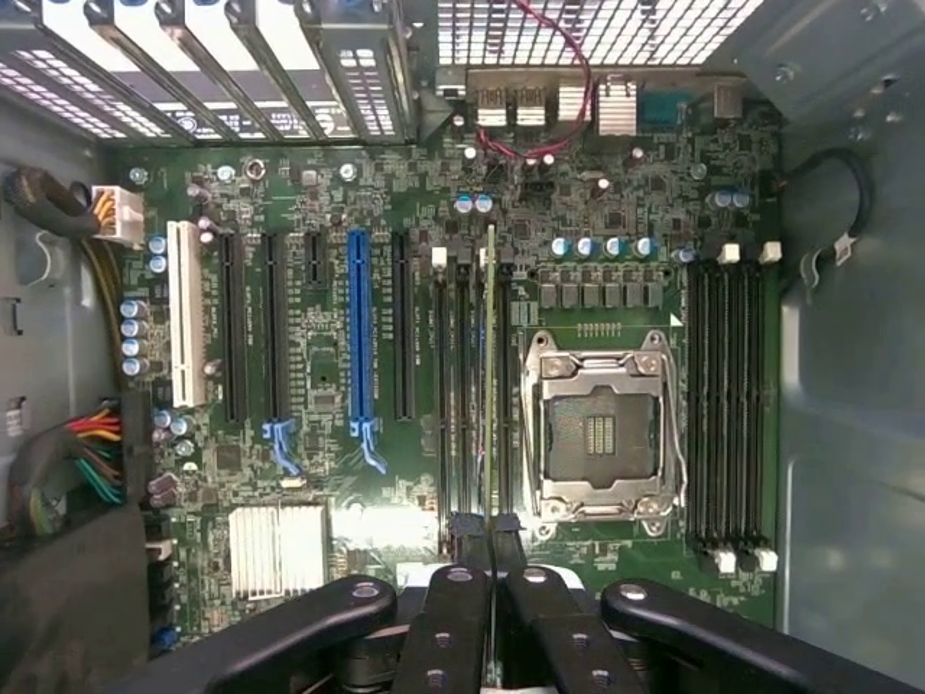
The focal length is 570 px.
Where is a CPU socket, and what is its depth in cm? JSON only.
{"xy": [601, 461], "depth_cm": 28.1}
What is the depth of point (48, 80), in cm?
19.9
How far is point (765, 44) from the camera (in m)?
0.208
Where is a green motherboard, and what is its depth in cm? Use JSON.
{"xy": [281, 216], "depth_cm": 27.5}
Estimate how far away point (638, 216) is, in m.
0.280
